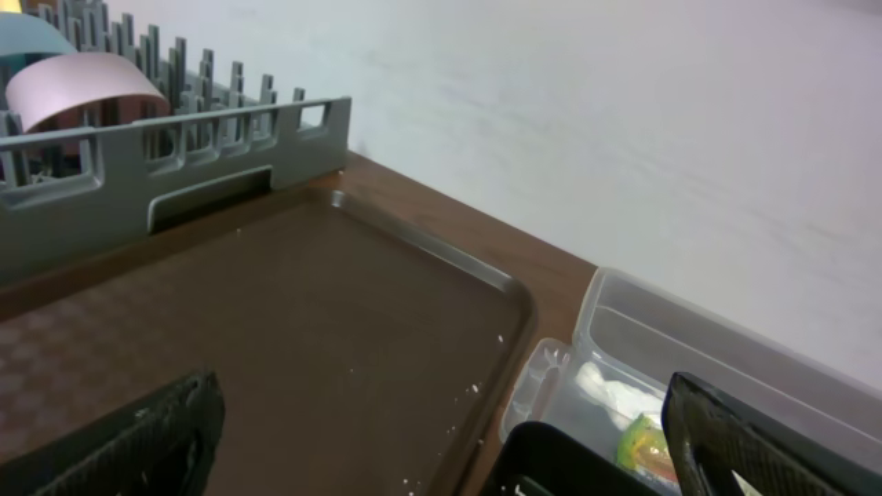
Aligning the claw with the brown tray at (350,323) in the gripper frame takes 2.8 inches left and 5.4 inches down.
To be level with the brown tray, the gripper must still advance 9.2 inches.
